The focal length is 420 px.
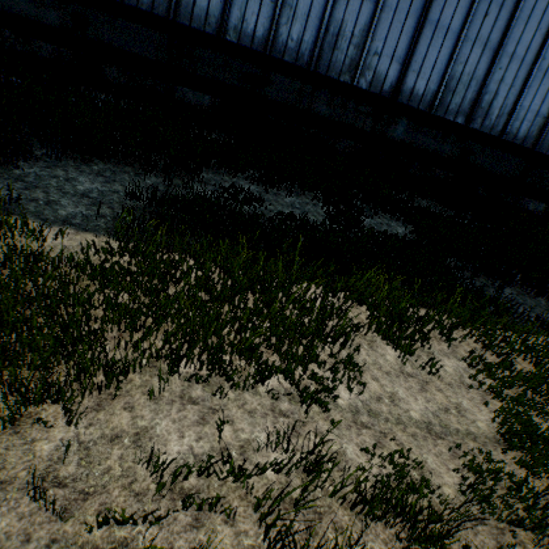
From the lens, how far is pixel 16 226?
18.5 ft

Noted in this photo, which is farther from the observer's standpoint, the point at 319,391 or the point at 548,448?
the point at 548,448

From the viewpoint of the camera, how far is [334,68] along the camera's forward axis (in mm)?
13708

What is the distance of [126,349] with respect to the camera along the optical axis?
14.7ft

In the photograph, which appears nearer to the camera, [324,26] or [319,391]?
[319,391]

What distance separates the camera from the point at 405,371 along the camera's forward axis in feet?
19.2

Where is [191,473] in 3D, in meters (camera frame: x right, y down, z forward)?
(-0.70, 1.70, 3.41)

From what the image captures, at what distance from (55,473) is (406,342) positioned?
198 inches

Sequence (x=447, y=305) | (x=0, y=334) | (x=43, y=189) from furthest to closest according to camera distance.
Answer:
(x=447, y=305)
(x=43, y=189)
(x=0, y=334)

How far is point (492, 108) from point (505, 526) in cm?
1444

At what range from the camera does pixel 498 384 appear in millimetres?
6008

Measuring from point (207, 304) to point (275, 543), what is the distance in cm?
315

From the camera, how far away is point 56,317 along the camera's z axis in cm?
434

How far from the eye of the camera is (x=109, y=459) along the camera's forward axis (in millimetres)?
3451

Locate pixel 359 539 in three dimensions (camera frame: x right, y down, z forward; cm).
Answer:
(71, 220, 333)

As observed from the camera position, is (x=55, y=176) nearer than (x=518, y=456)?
No

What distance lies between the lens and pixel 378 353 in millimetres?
6002

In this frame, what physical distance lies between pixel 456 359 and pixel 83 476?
5489 millimetres

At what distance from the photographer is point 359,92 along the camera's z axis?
1407cm

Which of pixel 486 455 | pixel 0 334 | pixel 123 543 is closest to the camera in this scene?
pixel 123 543

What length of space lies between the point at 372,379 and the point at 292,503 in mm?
2255

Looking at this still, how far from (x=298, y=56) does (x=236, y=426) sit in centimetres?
1240

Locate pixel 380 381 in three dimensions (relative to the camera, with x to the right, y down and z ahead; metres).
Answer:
(1.40, 1.45, 5.48)
